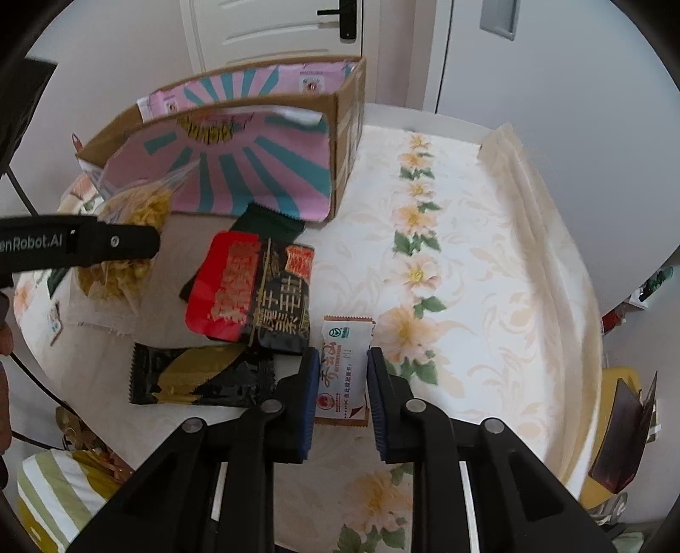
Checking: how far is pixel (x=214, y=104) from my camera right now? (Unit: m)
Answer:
It's roughly 0.119 m from the lens.
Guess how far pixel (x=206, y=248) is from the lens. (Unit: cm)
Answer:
It's about 18.8 cm away.
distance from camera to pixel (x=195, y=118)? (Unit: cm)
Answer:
Pixel (x=195, y=118) sits about 12.5 cm away.
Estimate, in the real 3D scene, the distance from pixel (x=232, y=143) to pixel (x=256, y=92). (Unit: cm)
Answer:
Best guess: 17.7 cm.
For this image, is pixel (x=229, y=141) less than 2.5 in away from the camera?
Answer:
nope
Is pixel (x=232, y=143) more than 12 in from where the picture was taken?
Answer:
nope
